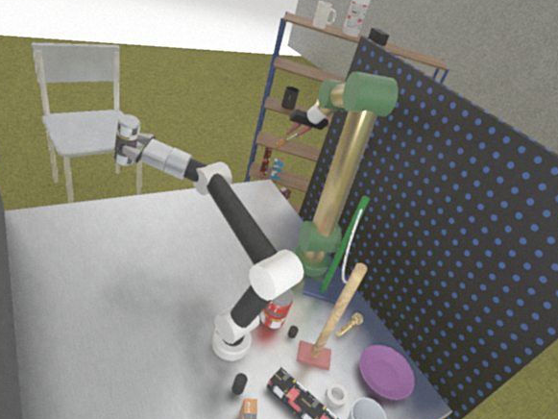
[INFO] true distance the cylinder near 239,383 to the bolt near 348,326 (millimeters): 365
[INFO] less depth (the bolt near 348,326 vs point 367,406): point 367,406
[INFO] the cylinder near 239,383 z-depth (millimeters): 870
